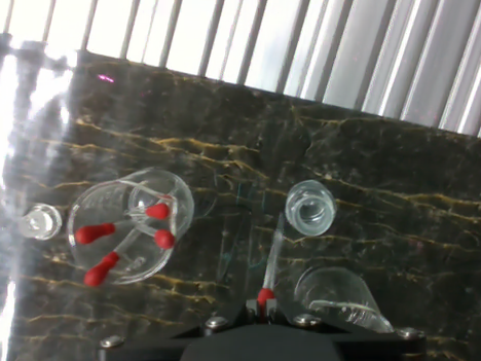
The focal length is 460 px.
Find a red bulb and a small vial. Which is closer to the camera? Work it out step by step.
Red bulb: at (164, 238), depth ~ 35.1 cm
Small vial: at (41, 222), depth ~ 47.3 cm
Comparison: 35.1 < 47.3
Closer: red bulb
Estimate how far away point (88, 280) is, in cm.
35.8
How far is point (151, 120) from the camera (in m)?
0.464
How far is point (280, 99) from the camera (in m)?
0.458
